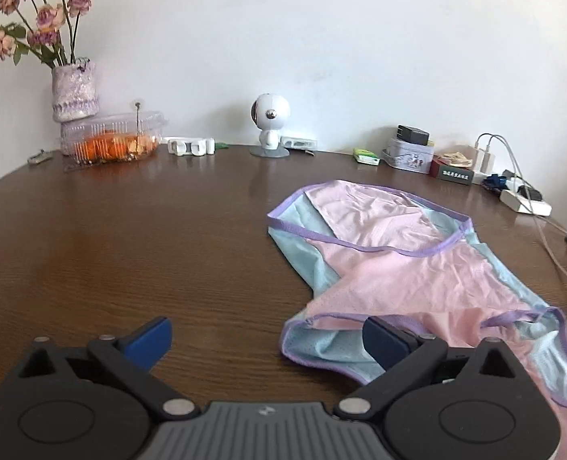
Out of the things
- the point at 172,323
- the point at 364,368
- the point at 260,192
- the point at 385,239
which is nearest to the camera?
the point at 364,368

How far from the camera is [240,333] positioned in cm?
20.9

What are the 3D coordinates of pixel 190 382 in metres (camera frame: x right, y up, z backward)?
(-0.058, -0.097, -0.168)

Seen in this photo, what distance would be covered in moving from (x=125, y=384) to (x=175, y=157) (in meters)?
0.592

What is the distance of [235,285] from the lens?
0.256 metres

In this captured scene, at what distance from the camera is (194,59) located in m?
0.616

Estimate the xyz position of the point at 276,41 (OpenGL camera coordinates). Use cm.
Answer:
(-1.1, 43.4, -59.6)

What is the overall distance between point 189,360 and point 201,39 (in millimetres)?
689

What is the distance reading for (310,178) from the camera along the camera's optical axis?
20.50 inches

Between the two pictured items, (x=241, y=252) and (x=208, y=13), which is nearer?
(x=241, y=252)

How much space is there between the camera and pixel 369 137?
697mm

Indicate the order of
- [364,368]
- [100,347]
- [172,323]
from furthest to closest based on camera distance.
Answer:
[172,323] > [364,368] > [100,347]

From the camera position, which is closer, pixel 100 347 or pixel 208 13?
pixel 100 347

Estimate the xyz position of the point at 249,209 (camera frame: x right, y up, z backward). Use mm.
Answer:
(-44, 27, -392)

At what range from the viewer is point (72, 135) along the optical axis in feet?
1.789

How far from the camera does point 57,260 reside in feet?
0.846

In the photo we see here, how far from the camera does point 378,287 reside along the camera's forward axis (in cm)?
25.6

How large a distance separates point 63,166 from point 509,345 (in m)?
0.813

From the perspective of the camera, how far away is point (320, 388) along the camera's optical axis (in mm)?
173

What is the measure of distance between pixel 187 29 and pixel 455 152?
2.420 feet

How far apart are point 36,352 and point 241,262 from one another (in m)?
0.228

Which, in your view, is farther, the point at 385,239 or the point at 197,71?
the point at 197,71

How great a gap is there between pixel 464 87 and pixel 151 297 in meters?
0.807
